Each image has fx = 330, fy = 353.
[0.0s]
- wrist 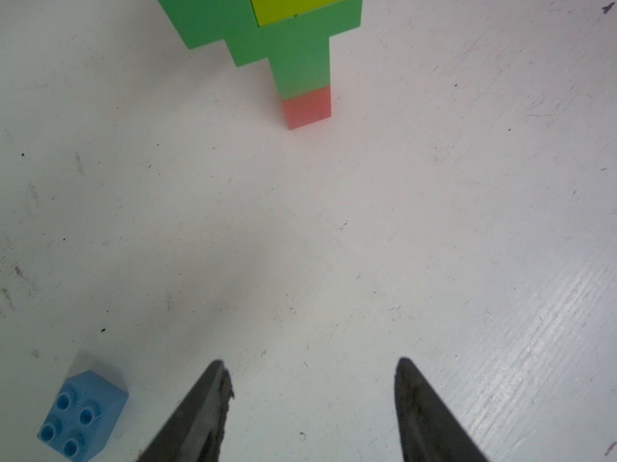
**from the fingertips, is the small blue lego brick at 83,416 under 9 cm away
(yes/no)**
No

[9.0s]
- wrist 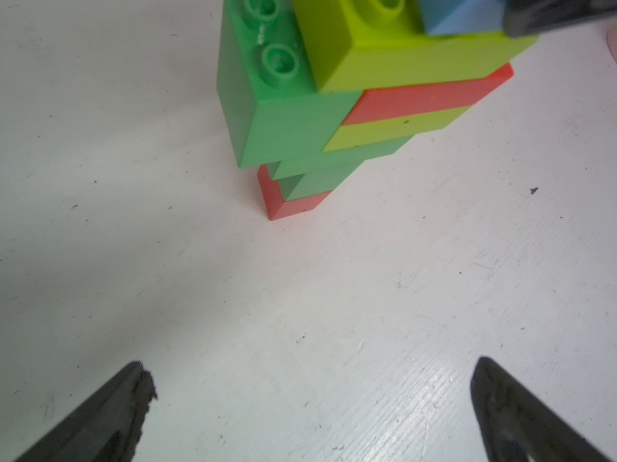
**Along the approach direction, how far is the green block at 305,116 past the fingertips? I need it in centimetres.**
2.8 cm

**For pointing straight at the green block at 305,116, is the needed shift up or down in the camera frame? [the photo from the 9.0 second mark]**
Up

